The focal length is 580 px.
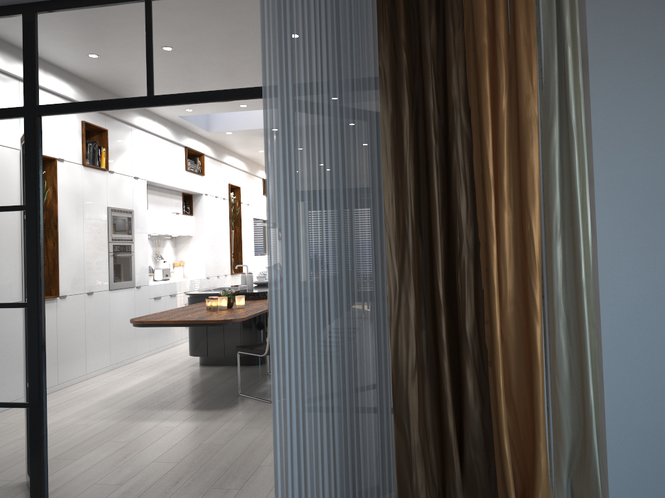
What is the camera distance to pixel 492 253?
2267mm

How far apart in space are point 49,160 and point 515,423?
213 inches

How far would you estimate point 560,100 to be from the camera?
7.61 ft

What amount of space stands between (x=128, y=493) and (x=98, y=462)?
641mm

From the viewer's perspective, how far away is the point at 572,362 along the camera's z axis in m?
2.27

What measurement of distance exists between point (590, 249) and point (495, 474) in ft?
3.17

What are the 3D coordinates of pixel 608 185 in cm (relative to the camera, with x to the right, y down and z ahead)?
(112, -20, 234)

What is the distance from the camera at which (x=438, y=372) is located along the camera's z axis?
2290 millimetres

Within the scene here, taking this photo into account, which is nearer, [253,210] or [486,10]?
[486,10]

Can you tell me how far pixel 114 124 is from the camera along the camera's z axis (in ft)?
23.4

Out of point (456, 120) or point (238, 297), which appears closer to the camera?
point (456, 120)

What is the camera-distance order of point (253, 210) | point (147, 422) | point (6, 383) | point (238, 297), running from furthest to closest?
point (253, 210) → point (238, 297) → point (147, 422) → point (6, 383)

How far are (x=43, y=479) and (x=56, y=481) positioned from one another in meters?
0.57

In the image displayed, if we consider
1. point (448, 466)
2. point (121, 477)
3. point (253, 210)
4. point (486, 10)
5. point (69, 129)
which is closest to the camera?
point (448, 466)

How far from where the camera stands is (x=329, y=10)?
2517 millimetres

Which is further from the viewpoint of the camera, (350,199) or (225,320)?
(225,320)

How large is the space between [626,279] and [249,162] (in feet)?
34.5

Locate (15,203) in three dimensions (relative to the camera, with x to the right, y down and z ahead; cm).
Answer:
(-168, -16, 305)

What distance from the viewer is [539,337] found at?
2223 millimetres

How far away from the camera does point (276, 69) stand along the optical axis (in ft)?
8.42

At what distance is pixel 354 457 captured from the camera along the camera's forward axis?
2.46m

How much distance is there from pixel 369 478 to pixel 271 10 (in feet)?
6.83

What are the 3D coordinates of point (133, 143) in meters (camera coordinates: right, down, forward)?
(-2.62, -1.19, 7.57)
